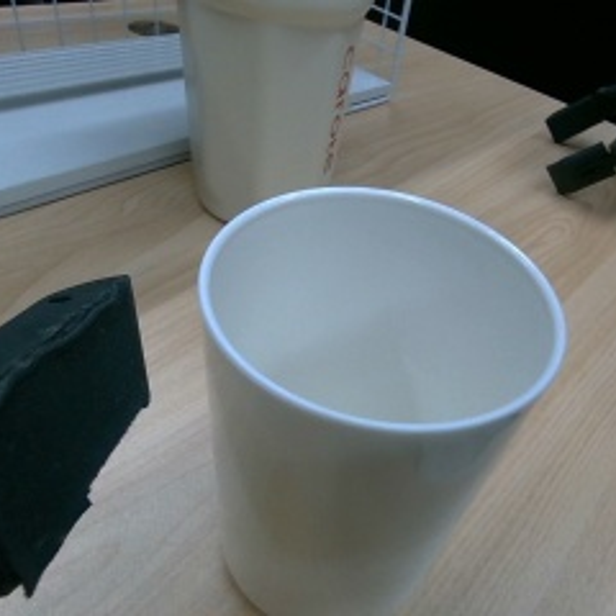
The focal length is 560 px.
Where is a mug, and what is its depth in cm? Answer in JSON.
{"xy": [381, 396], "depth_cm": 16.5}
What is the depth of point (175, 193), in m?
0.304
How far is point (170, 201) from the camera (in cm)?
29.8
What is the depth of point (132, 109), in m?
0.336
